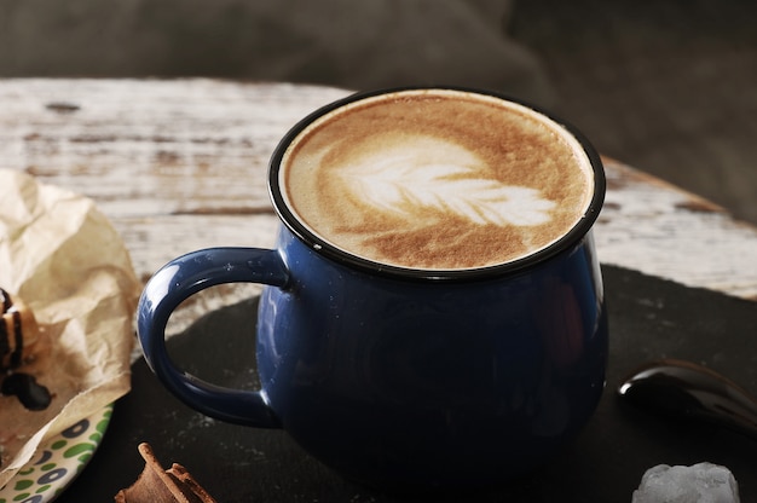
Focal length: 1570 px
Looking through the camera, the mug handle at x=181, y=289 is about 39.7 cm away.
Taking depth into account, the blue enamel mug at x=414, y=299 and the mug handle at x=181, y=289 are 6.0 cm apart.
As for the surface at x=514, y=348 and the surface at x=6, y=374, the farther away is the surface at x=6, y=374.
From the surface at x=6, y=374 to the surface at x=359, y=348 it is 14.2 cm.
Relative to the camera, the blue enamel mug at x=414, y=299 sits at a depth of 38.4 cm.
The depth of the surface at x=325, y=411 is 40.8 cm.
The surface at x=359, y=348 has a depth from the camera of 39.5 cm.
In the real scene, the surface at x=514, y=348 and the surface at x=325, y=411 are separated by 5.3 cm, point to point.
